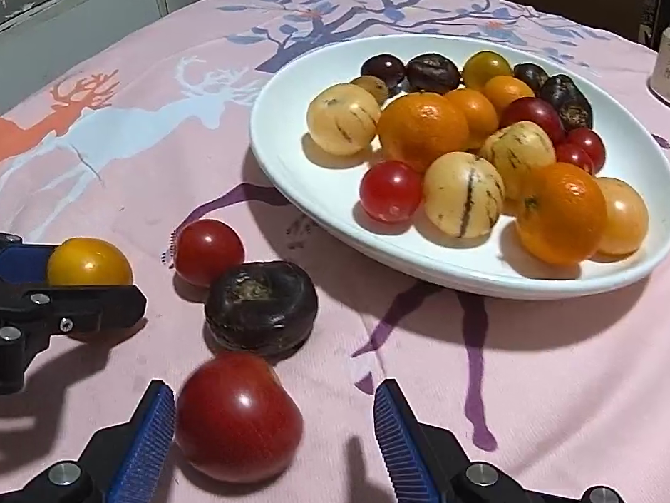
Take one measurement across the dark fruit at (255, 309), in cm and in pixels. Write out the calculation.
True size ≈ 4.1 cm
Edge pixels: (204, 309), (317, 309)
Size in the image = 317 − 204 = 113 px
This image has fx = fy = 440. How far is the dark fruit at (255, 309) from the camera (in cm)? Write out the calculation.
Distance from the camera = focal length × true size ÷ size in the image = 440 × 4.1 ÷ 113 = 16.0 cm
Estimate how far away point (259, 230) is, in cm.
21.7
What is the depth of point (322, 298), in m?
0.185
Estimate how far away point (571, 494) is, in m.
0.114
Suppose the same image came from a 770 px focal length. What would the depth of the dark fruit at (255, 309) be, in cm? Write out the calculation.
Distance from the camera = focal length × true size ÷ size in the image = 770 × 4.1 ÷ 113 = 27.9 cm
